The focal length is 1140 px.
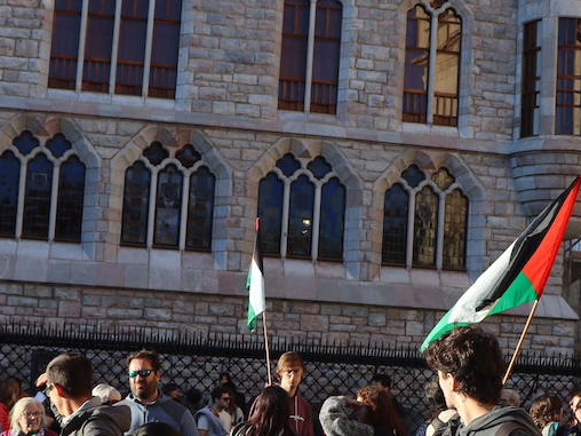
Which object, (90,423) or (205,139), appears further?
(205,139)

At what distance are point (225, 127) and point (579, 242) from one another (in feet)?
25.7

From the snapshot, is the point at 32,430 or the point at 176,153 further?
the point at 176,153

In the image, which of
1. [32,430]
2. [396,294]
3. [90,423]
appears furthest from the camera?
[396,294]

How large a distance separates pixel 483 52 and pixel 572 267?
5.28 m

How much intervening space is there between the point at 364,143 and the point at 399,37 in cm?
231

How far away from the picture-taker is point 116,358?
21.1 m

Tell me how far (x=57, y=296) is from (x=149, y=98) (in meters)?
4.34

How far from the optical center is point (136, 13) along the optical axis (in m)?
23.5

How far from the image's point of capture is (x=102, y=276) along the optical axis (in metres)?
22.2

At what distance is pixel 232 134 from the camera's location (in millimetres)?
23085

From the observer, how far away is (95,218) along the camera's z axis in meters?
22.6

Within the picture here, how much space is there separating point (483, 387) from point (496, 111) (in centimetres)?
2009

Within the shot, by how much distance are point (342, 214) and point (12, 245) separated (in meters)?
6.50

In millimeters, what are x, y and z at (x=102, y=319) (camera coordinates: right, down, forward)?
(-3590, 1964, 22091)

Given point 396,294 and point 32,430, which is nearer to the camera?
point 32,430

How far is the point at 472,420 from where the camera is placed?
3.90 meters

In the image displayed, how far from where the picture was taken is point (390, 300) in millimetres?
22635

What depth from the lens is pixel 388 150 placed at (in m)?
23.3

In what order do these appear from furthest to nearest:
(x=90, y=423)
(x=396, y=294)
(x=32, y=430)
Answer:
(x=396, y=294)
(x=32, y=430)
(x=90, y=423)

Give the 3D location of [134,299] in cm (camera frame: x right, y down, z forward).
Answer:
(-300, 158, 2228)

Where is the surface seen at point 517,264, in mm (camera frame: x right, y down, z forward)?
(1418, 291, 7074)

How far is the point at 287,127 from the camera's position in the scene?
75.9ft
